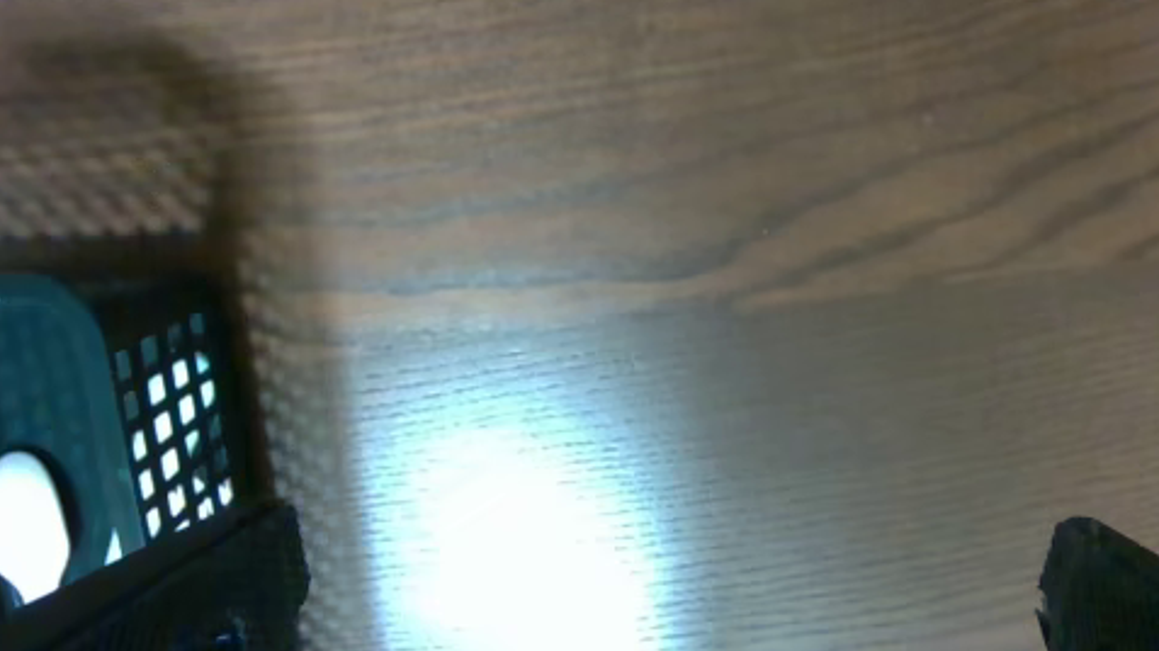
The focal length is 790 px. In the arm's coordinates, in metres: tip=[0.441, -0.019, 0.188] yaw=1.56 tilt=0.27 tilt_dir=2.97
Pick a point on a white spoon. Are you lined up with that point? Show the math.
White spoon: pixel (18, 511)
Spot straight below the gripper: (646, 288)
Gap right in the image ≈ -0.236 m
Gap up in the image ≈ -0.084 m
Image right, in the arm's axes = (cos(yaw), sin(yaw)) = (cos(1.56), sin(1.56)) = (0.011, 1.000)
Image up, in the arm's axes = (-sin(yaw), cos(yaw)) = (-1.000, 0.011)
Move = gap right × image right + gap up × image up = -0.236 × (0.011, 1.000) + (-0.084) × (-1.000, 0.011) = (0.081, -0.237) m
Goal = tip + move = (0.441, -0.019) + (0.081, -0.237) = (0.522, -0.256) m
Length of the move = √(0.081² + (-0.237)²) = 0.250 m
Lined up (within 0.02 m)? 0.250 ≥ 0.02, so no
